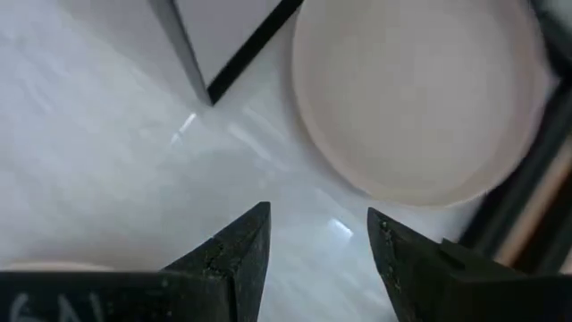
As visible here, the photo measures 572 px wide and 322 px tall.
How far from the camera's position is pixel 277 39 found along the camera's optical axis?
0.185 meters

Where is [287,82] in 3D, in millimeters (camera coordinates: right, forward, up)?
(0, 186, 51)

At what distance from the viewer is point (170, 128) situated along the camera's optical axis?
0.560ft

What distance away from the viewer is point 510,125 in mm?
216

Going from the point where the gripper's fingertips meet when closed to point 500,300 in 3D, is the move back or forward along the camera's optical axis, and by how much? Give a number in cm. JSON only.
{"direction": "back", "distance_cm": 6.3}

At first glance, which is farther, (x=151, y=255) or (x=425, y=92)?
(x=425, y=92)

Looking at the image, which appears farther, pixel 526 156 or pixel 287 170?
pixel 526 156

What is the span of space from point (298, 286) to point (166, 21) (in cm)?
18.2

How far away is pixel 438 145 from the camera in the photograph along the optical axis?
0.209m

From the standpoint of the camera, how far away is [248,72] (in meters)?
0.181

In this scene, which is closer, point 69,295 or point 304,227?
point 69,295

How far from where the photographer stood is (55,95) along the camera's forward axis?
6.22 inches

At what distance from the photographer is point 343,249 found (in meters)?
0.193

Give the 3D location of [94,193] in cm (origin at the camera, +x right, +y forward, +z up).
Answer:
(-10.8, 16.1, -1.7)

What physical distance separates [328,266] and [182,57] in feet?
0.525

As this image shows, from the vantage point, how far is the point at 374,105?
0.198m

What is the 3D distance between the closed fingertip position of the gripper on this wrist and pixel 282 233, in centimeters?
8.1

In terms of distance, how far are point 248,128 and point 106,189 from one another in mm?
88

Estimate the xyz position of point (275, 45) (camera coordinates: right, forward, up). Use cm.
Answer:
(-0.7, 18.4, 7.5)

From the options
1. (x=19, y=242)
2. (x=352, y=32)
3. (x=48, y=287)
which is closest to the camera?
(x=48, y=287)

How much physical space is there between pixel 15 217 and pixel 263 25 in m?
0.176

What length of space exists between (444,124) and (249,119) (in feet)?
0.463

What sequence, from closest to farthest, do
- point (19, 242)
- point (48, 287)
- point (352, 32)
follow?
point (48, 287) → point (19, 242) → point (352, 32)

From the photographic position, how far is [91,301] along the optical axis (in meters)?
0.037

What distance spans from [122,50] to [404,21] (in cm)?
18.5

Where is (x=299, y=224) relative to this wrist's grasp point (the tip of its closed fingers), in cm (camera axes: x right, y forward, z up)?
(-0.2, 7.8, -2.1)

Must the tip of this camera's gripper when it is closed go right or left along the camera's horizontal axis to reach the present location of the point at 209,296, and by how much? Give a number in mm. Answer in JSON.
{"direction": "left", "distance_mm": 24}
